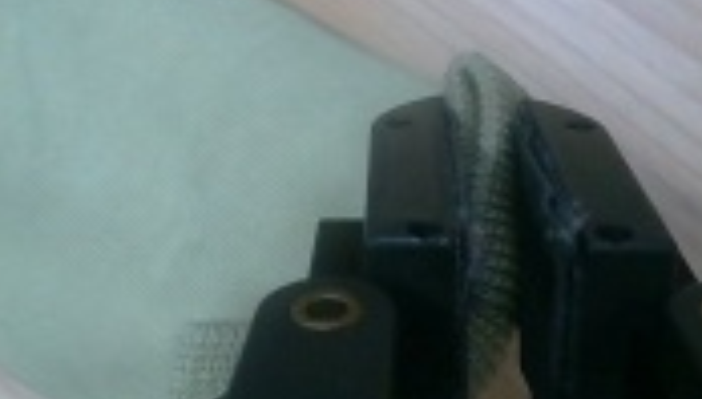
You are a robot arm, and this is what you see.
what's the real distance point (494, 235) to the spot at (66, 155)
3.7 inches
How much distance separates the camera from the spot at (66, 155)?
6.2 inches
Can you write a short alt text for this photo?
Black gripper jaws hold a fold of ribbed, greyish-green fabric above a pale sheet on a wood-grain surface.
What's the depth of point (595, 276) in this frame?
2.9 inches
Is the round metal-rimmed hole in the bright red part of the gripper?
No, the part with the metal-rimmed hole is black.
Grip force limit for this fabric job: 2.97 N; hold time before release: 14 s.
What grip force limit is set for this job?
The grip force limit is 2.97 N.
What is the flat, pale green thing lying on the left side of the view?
A sheet of cloth
